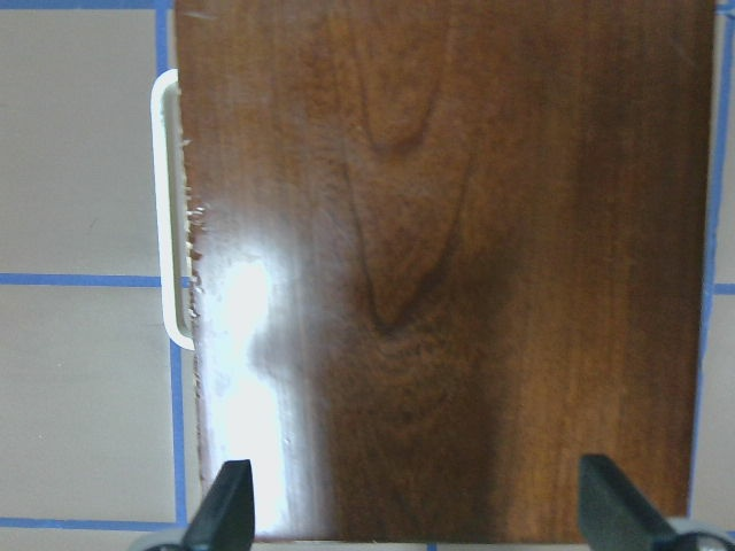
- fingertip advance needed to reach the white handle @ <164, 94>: 16 centimeters
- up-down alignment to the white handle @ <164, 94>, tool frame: up 15 centimeters
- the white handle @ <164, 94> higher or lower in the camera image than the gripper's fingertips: higher
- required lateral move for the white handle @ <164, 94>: left
